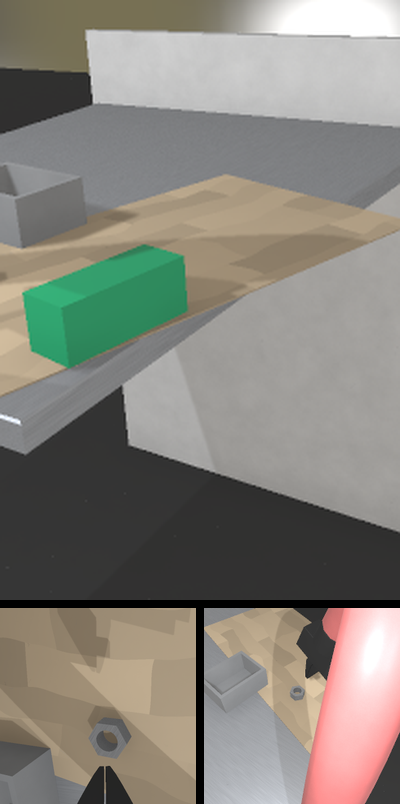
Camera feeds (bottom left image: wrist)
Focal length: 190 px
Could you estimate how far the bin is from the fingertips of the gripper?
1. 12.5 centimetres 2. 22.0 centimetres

1.

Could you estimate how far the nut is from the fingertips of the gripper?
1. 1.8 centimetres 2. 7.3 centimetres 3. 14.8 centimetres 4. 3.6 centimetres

2.

